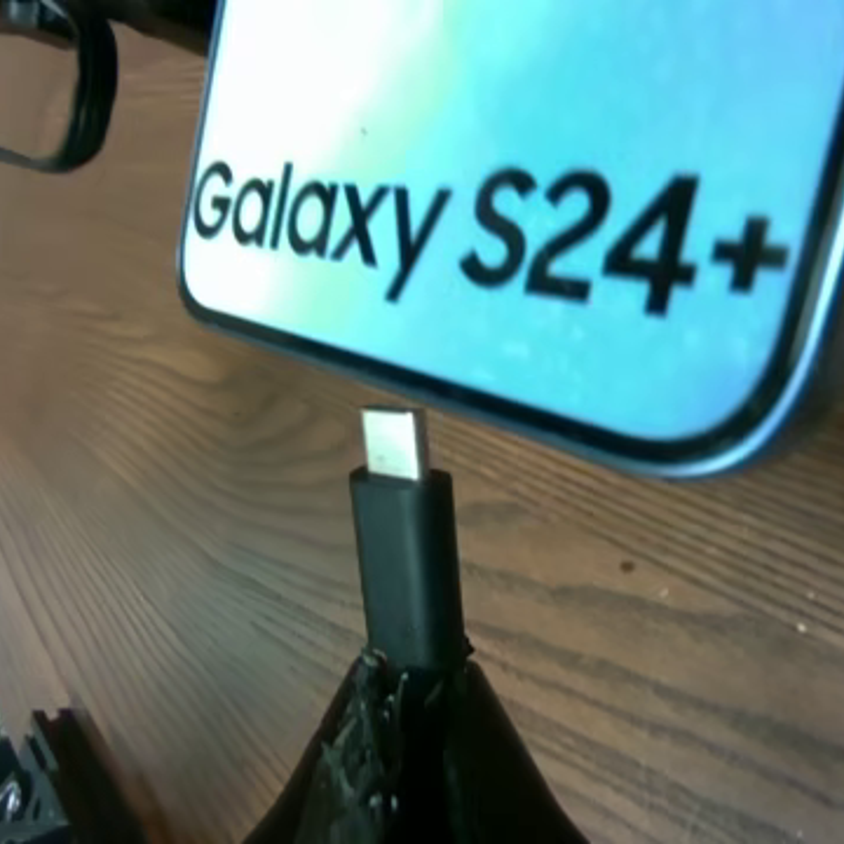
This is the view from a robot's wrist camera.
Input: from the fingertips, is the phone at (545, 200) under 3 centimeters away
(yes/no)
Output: No.
